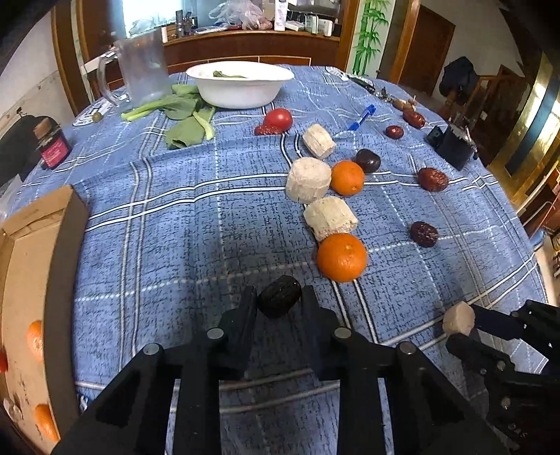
<question>Give me the depth of the orange at pixel (341, 254). I need it in inches. Round it.</question>
<answer>Around 5 inches</answer>
<question>What is the longest dimension of the dark wrinkled fruit at pixel (282, 293), in inches? Round it.</question>
<answer>Around 1 inch</answer>
<question>Which is at a greater distance from the camera, the red tomato at pixel (279, 117) or the dark wrinkled fruit at pixel (282, 293)?</question>
<answer>The red tomato</answer>
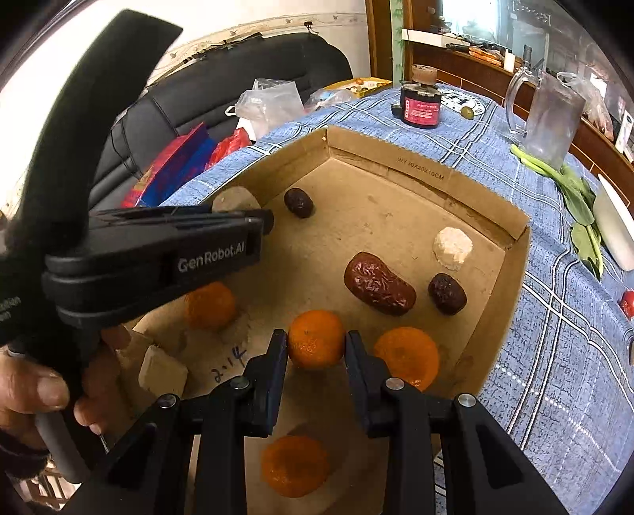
<question>Give me the depth of the dark fruit at pixel (298, 201). I need it in inches. Round it.</question>
<answer>Around 7 inches</answer>
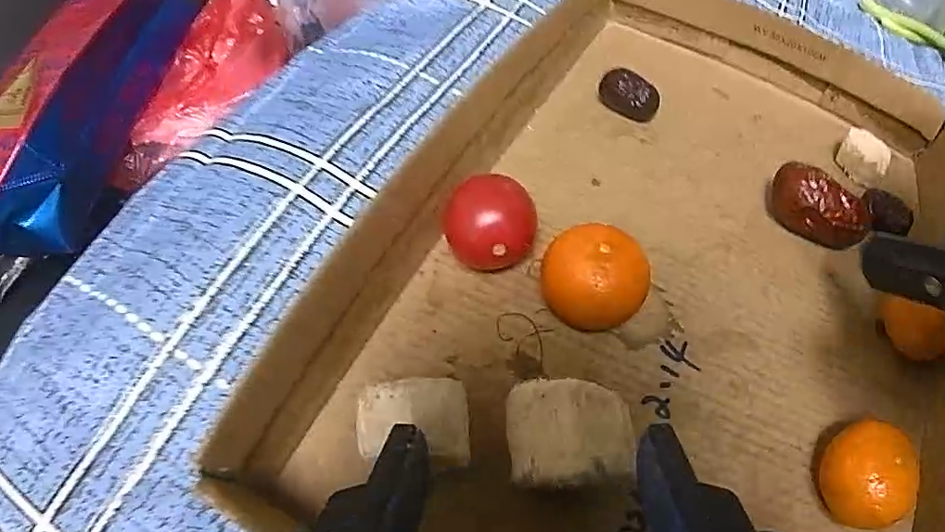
<question>Give me the depth of the tomato at pixel (491, 214). I need it in inches. Round it.</question>
<answer>Around 7 inches</answer>
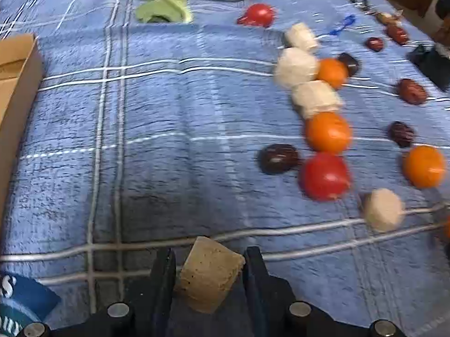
<question>Give me the depth of the beige block at pixel (209, 273). I need it in inches. Round it.</question>
<answer>Around 4 inches</answer>
